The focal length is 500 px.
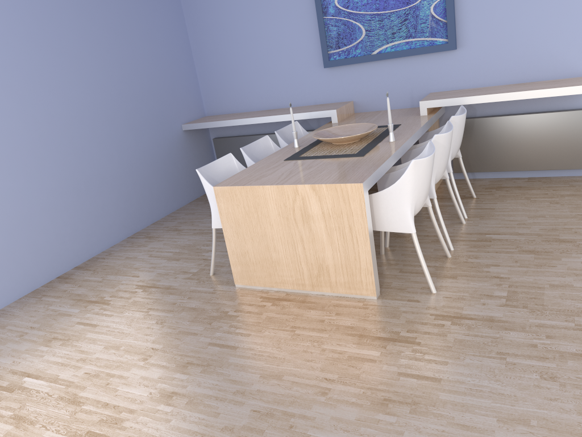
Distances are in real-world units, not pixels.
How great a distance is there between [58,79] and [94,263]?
5.08 ft

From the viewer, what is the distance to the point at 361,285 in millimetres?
2978

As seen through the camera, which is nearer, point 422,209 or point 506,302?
point 506,302

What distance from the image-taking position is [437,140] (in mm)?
3243

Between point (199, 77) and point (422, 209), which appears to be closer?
point (422, 209)

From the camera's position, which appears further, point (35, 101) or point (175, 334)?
point (35, 101)

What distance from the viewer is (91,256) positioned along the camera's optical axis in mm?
4464

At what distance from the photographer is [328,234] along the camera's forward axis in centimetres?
295

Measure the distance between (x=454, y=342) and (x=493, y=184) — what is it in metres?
2.49

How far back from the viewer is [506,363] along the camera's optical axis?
2.25 metres

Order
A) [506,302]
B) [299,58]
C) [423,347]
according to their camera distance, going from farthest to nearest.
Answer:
[299,58]
[506,302]
[423,347]

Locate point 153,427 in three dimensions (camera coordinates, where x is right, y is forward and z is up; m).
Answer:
(-0.61, 2.25, -0.93)

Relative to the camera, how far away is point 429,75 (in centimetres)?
462

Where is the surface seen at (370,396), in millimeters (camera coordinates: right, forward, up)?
(349, 2200, -775)

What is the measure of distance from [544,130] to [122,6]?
3968mm

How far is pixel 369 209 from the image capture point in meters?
2.84

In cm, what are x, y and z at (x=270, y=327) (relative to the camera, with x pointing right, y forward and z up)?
(-11, 287, -62)

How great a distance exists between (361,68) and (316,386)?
342cm

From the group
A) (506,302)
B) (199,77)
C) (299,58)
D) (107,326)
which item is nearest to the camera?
(506,302)

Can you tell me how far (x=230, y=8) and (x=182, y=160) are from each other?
1.66 meters

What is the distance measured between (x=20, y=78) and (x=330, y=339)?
3092mm

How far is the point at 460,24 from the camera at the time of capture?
435 cm

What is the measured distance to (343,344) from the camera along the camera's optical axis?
2.60 meters
